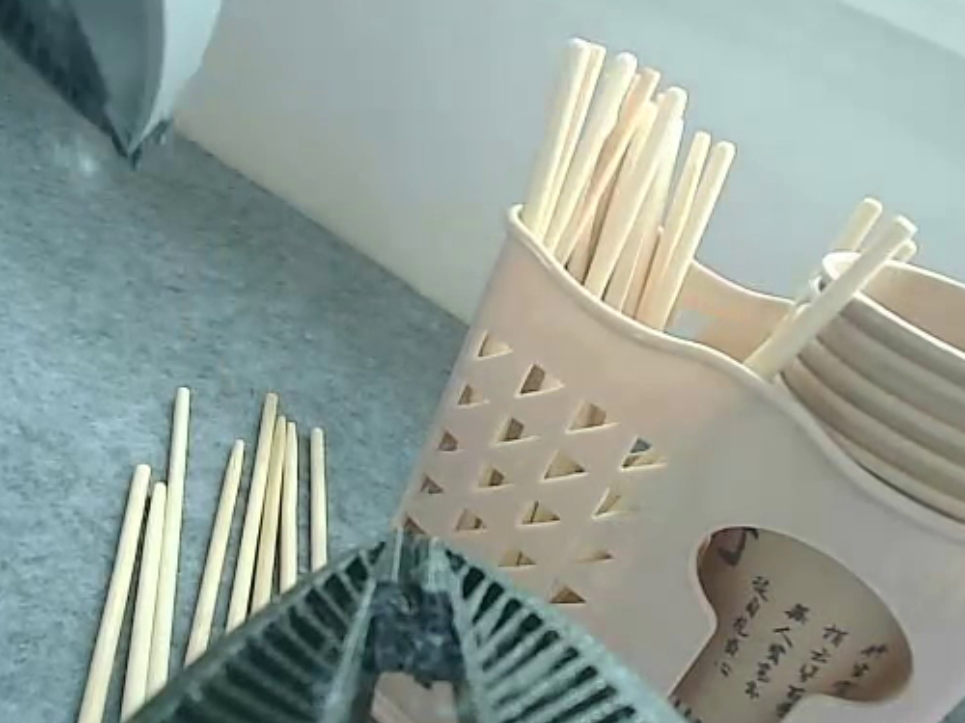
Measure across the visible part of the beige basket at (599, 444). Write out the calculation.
Physical size ≈ 13.4 cm
Edge pixels: (477, 317), (959, 697)
Size in pixels = √((959 - 477)² + (697 - 317)²) = 614 px
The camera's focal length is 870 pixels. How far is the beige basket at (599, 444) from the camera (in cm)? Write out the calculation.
Distance from the camera = focal length · physical size / size in pixels = 870 · 13.4 / 614 = 19.0 cm
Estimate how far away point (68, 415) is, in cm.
32.7
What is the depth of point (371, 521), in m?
0.345
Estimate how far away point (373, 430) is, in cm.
39.9
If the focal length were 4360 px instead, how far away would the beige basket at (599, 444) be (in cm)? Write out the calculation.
Distance from the camera = focal length · physical size / size in pixels = 4360 · 13.4 / 614 = 95.2 cm
